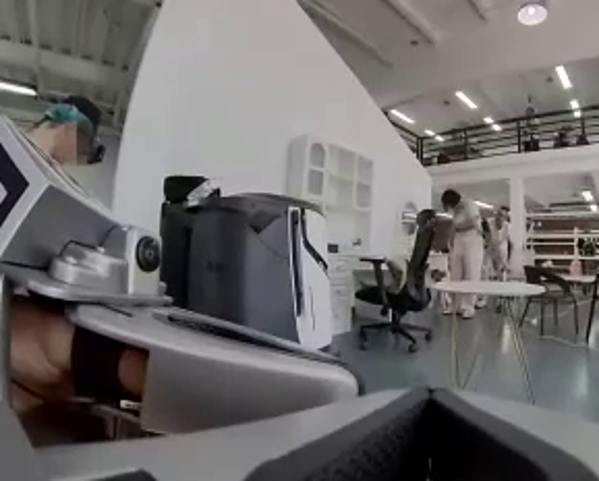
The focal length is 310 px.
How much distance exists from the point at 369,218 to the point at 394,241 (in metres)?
0.62

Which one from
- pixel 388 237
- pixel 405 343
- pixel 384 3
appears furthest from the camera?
pixel 384 3

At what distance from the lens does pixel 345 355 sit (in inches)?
92.81

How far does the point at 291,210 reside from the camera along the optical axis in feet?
5.50

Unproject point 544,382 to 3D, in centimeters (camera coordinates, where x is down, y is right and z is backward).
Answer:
(89.8, 135.7, -137.9)

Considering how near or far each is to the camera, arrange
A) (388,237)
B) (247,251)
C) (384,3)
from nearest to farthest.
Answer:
(247,251)
(388,237)
(384,3)

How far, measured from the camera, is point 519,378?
151.1 centimetres

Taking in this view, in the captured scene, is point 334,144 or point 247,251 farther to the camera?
point 334,144

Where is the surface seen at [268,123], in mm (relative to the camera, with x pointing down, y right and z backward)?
(-1096, -336, -3020)

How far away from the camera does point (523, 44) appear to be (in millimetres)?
4574

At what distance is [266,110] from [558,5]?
6117mm

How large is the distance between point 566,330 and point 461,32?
6759 millimetres

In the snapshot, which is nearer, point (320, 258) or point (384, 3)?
point (320, 258)

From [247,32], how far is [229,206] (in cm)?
215.8

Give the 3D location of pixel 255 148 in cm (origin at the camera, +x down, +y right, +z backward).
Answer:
(-83.0, -42.2, -295.8)

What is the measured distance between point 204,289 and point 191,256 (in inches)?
8.97

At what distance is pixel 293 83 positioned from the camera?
317.1 cm

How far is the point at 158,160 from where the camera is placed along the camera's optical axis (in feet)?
5.70

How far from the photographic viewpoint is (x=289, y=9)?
3111mm

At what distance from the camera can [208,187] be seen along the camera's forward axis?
1.72 m

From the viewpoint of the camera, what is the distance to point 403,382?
1.78 m

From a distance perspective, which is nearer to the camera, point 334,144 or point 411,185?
point 334,144

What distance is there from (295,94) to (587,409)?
3548 millimetres
